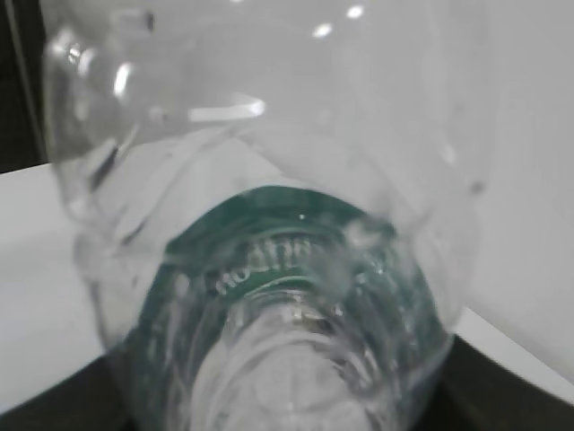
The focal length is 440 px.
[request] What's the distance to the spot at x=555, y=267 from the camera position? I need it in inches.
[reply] 17.5 inches
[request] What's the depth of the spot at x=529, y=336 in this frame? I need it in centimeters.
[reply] 49.9 centimeters
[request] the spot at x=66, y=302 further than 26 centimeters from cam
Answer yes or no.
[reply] Yes
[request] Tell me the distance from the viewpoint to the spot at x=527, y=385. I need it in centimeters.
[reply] 7.1 centimeters
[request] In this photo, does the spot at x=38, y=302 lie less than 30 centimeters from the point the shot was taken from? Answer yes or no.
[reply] No
